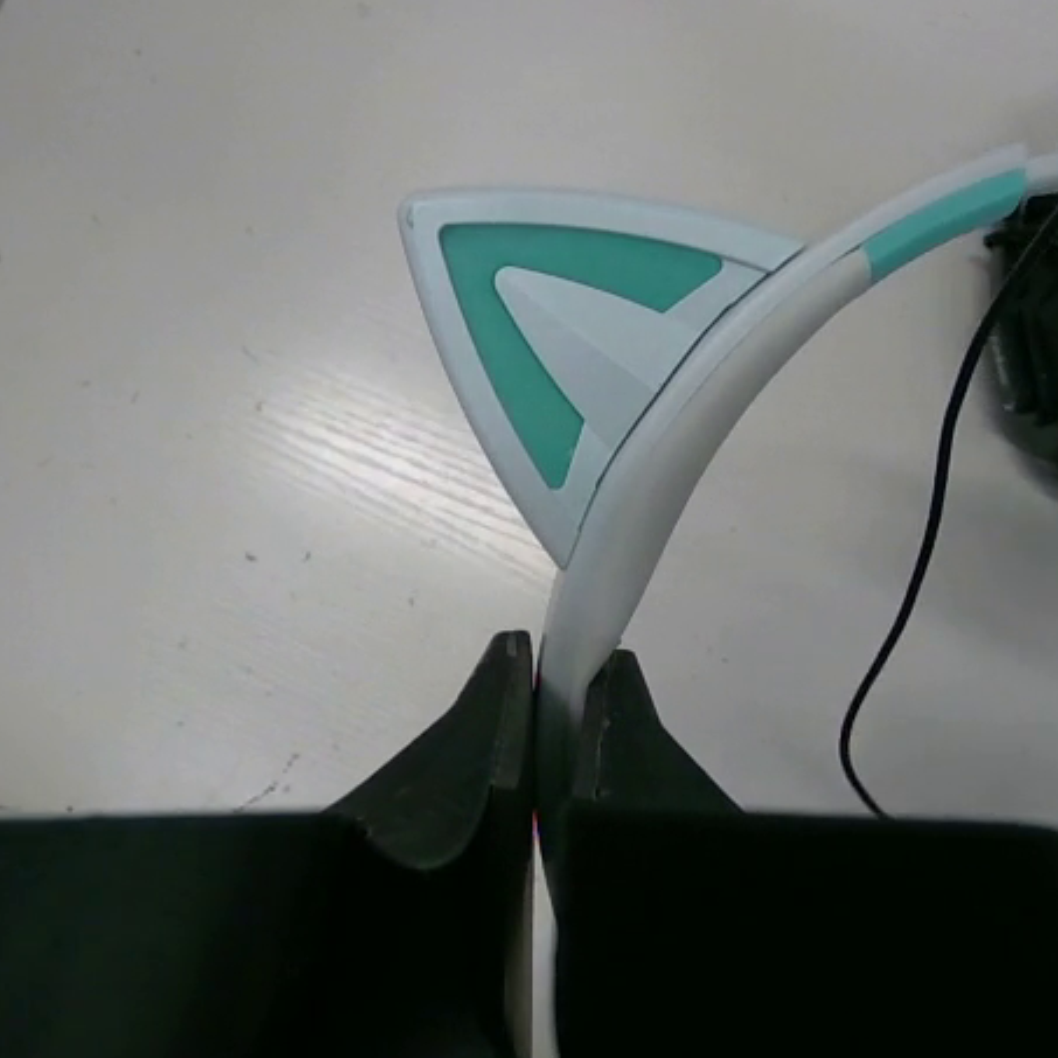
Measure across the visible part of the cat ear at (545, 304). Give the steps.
Physical span ~ 4.2 cm
Edges: (408, 203), (657, 388)
Span in pixels = sqrt((657 - 408)**2 + (388 - 203)**2) = 310 px
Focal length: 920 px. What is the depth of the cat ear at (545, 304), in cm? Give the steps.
Depth = focal length * physical span / span in pixels = 920 * 4.2 / 310 = 12.5 cm
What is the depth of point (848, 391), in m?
0.418
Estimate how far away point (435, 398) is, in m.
0.417
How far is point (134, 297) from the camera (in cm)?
41.7
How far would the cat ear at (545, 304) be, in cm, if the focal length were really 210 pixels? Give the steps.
Depth = focal length * physical span / span in pixels = 210 * 4.2 / 310 = 2.8 cm
